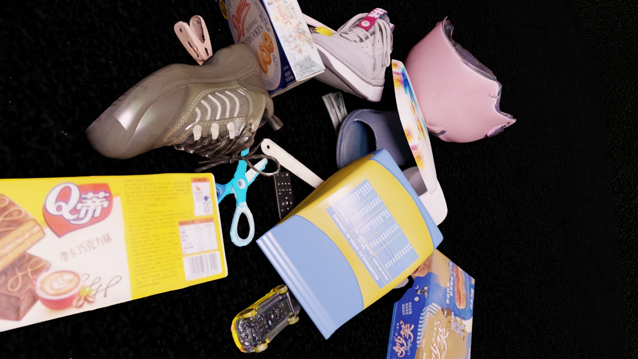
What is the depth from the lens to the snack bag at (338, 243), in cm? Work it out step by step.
Edge pixels: (288, 288), (415, 192)
Actual size across the line of sight ≈ 20.8 cm
Size in pixels = √((415 − 288)² + (288 − 192)²) = 159 px
Focal length ≈ 460 px
Depth = focal length × actual size ÷ size in pixels = 460 × 20.8 ÷ 159 = 60.2 cm
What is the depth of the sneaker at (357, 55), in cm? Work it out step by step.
Edge pixels: (376, 8), (376, 101)
Actual size across the line of sight ≈ 13.2 cm
Size in pixels = 101 − 8 = 93 px
Depth = focal length × actual size ÷ size in pixels = 460 × 13.2 ÷ 93 = 65.3 cm
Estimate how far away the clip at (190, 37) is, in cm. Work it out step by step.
Edge pixels: (179, 21), (201, 64)
Actual size across the line of sight ≈ 5.8 cm
Size in pixels = √((201 − 179)² + (64 − 21)²) = 48 px
Depth = focal length × actual size ÷ size in pixels = 460 × 5.8 ÷ 48 = 55.6 cm
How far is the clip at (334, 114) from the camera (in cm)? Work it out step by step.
Edge pixels: (322, 95), (337, 133)
Actual size across the line of sight ≈ 6.5 cm
Size in pixels = √((337 − 322)² + (133 − 95)²) = 41 px
Depth = focal length × actual size ÷ size in pixels = 460 × 6.5 ÷ 41 = 72.9 cm
